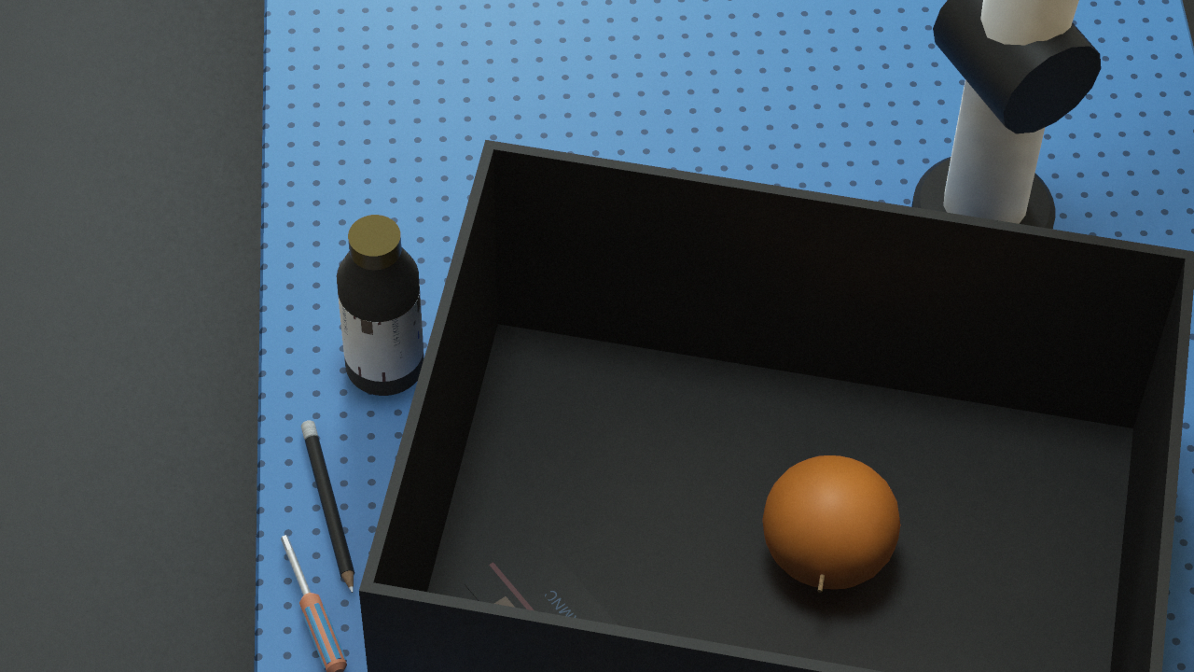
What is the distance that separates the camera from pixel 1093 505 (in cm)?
163.4

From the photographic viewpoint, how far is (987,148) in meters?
1.646

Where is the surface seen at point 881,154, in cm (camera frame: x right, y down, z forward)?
(18.2, -11.7, 179.1)

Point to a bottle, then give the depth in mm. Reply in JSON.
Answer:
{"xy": [380, 309], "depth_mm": 1605}

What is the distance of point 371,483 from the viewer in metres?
1.639

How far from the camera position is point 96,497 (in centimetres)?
240.6

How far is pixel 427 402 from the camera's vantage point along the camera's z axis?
148.2 cm

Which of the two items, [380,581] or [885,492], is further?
[885,492]

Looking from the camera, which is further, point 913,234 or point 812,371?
point 812,371

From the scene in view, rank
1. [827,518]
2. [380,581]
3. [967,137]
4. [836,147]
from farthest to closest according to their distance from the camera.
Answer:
[836,147] → [967,137] → [827,518] → [380,581]

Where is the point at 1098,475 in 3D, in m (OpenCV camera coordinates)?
(0.296, 0.082, 1.646)

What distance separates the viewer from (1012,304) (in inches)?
62.69

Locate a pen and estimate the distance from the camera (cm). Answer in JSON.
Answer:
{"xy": [328, 503], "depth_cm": 162.1}

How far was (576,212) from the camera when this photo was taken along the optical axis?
1601mm

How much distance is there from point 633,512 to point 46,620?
86.7cm

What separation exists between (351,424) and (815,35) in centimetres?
42.8

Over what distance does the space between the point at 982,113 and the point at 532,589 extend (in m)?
0.381

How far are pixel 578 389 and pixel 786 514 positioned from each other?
0.183 meters

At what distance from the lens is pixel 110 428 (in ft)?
8.030
